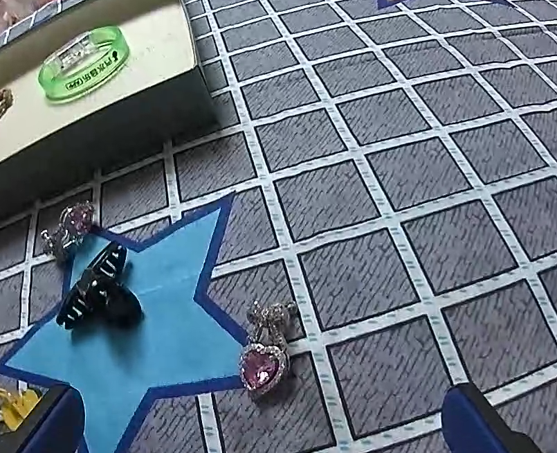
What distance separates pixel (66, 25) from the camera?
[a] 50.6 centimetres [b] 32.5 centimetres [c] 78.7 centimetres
b
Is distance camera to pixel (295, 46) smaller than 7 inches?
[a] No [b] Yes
a
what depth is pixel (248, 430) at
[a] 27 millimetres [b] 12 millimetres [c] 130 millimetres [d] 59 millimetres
c
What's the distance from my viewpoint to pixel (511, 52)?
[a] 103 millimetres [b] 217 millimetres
b
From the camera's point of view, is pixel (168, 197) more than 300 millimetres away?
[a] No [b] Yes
a
